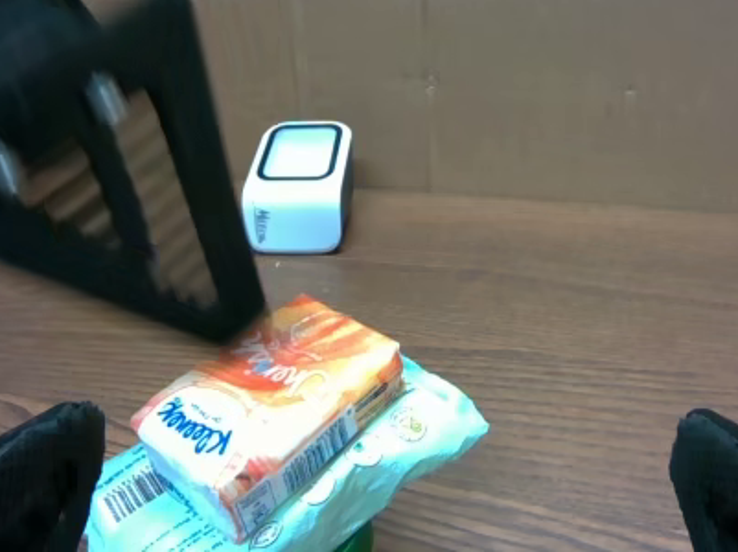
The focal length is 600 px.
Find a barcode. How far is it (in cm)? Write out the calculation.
Position in the image: (311, 460)
Endpoints: (285, 484), (347, 426)
Size in the image = √((347 - 285)² + (484 - 426)²) = 85 px
Actual size ≈ 2.4 cm
Depth = focal length · actual size / size in the image = 600 · 2.4 / 85 = 16.9 cm
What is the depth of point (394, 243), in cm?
54.9
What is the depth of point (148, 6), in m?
0.108
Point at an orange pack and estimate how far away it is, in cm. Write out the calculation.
Position in the image: (251, 422)
Endpoints: (177, 489), (357, 324)
Size in the image = √((357 - 177)² + (489 - 324)²) = 244 px
Actual size ≈ 7.5 cm
Depth = focal length · actual size / size in the image = 600 · 7.5 / 244 = 18.4 cm
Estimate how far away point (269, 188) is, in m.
0.526
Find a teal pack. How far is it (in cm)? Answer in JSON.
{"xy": [144, 521], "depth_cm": 17.7}
